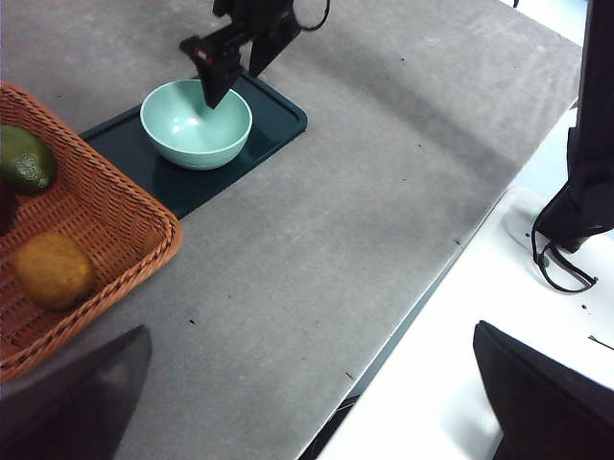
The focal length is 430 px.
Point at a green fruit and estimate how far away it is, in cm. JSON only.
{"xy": [24, 158], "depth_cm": 41.5}
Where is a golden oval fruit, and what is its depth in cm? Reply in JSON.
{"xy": [53, 271], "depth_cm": 36.2}
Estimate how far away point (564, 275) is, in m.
0.523
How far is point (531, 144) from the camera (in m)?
0.660
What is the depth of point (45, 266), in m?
0.362
